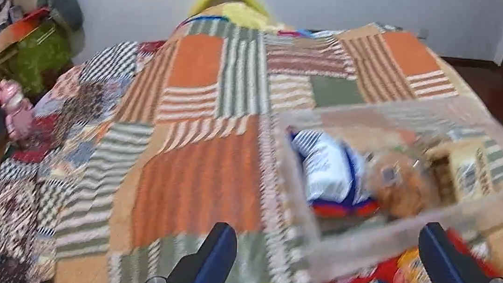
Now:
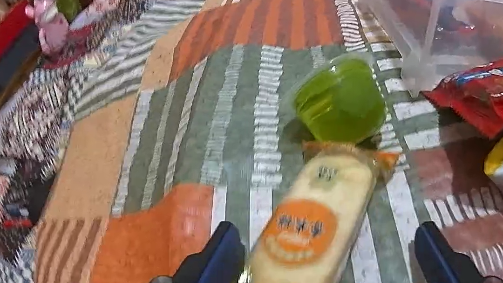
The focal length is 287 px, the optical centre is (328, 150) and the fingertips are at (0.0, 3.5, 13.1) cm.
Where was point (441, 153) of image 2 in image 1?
out of view
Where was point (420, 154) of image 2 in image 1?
out of view
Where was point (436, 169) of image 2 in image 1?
out of view
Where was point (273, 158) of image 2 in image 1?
out of view
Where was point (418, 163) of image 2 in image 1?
out of view
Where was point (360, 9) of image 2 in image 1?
[281, 176]
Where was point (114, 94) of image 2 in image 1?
[87, 248]
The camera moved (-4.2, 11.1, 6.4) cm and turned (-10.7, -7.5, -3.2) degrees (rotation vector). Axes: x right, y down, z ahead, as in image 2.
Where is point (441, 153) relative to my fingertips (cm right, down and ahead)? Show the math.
In image 1: out of view, so can't triangulate
Depth ≈ 15.2 cm
Right of the camera ≈ 6.3 cm
Down from the camera ≈ 0.1 cm
Offset = (right, down, depth) - fingertips = (6.3, 0.1, 15.2) - (0.0, 3.5, 13.1) = (6.3, -3.4, 2.1) cm
Between the fingers? no
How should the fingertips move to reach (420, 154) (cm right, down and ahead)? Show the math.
In image 1: out of view, so can't triangulate
Depth ≈ 15.4 cm
Right of the camera ≈ 5.1 cm
Down from the camera ≈ 0.2 cm
Offset = (right, down, depth) - fingertips = (5.1, 0.2, 15.4) - (0.0, 3.5, 13.1) = (5.1, -3.3, 2.3) cm
Between the fingers? no
